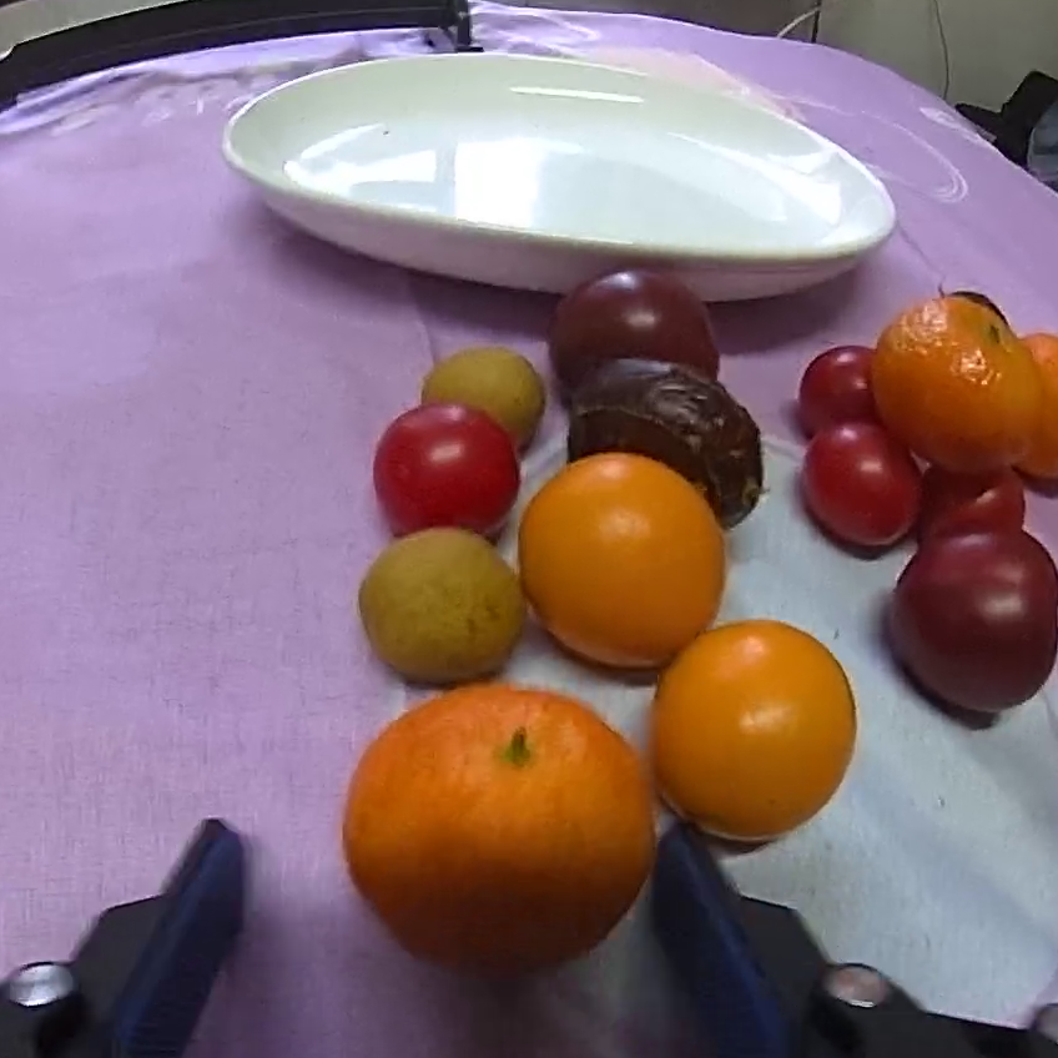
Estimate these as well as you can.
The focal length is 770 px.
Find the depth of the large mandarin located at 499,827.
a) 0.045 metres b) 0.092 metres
b
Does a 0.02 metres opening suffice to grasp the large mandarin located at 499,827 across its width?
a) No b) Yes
a
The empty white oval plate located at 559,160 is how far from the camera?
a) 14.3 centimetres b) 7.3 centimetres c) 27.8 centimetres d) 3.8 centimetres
c
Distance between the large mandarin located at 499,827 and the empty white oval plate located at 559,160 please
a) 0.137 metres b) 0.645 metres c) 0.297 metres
c
